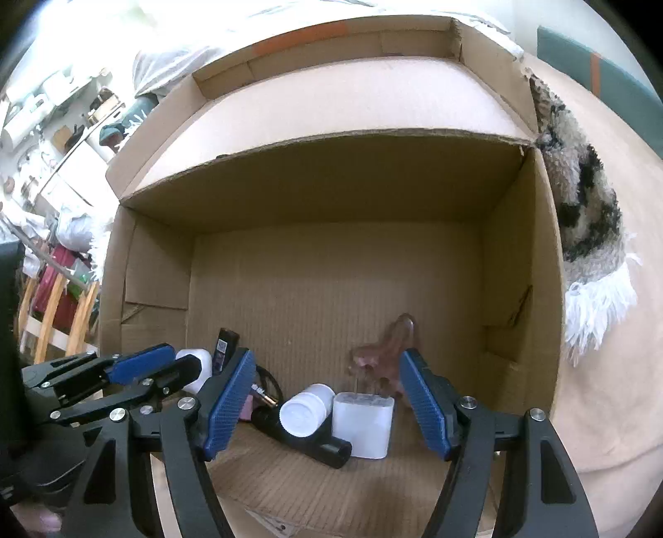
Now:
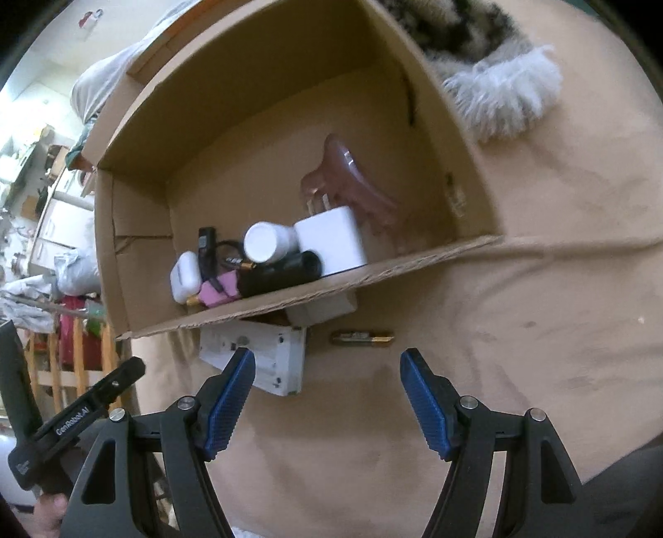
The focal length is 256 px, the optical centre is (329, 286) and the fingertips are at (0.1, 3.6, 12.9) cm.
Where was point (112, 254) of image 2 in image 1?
[117, 323]
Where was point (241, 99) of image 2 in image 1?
[323, 204]
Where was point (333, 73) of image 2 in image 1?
[434, 220]
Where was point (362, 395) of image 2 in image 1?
out of view
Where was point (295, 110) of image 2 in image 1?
[374, 247]
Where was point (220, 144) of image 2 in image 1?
[274, 234]
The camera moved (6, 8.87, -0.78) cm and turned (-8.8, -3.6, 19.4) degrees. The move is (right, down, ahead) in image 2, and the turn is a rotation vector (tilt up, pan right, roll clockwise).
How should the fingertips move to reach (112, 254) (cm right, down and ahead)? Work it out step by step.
Same point in image 1: (117, 323)
Lens distortion: too large to triangulate
Depth by eye: about 17.5 cm
Right of the camera: about -20.6 cm
Down from the camera: about -3.0 cm
From the fingertips = (right, down, depth) - fingertips = (-20.6, -3.0, 17.5) - (0.1, 3.6, 12.9) = (-20.7, -6.6, 4.6) cm
Would the fingertips close on that exact spot? no
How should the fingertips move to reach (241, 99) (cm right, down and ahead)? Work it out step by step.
Same point in image 1: (323, 204)
Lens distortion: too large to triangulate
Depth by eye: about 17.0 cm
Right of the camera: about -7.8 cm
Down from the camera: about -16.4 cm
From the fingertips = (right, down, depth) - fingertips = (-7.8, -16.4, 17.0) - (0.1, 3.6, 12.9) = (-7.9, -20.0, 4.1) cm
Would the fingertips close on that exact spot? no
